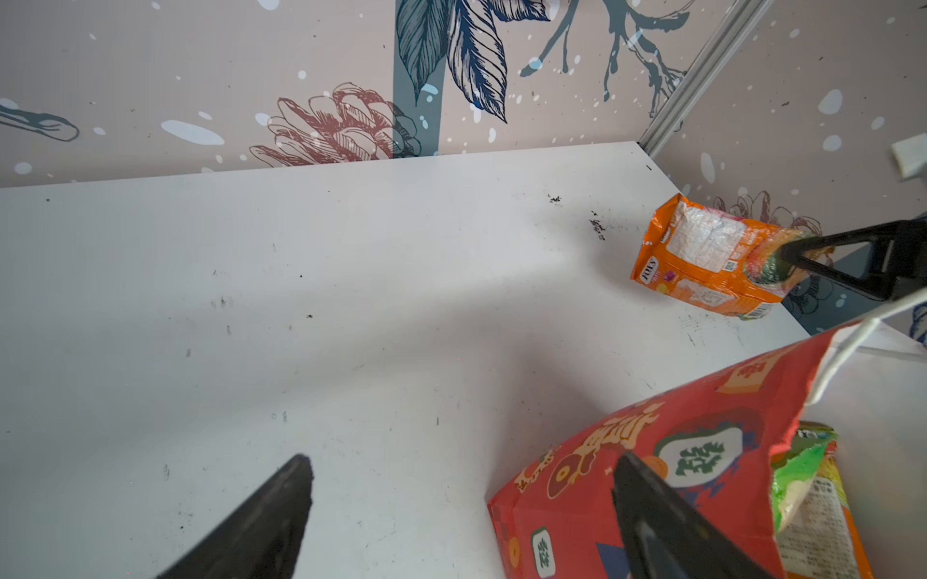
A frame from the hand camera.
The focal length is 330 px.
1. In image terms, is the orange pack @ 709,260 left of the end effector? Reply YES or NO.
NO
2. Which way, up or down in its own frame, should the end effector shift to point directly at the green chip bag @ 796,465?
down
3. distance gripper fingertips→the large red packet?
0.161 m
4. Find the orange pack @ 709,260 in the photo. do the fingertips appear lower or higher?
lower
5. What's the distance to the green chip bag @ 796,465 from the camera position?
0.213 m
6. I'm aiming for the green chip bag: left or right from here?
right
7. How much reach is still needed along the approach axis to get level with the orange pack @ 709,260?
0.283 m
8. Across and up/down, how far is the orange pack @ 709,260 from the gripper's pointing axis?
0.293 m right; 0.060 m down
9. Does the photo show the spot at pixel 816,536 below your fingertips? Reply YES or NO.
YES
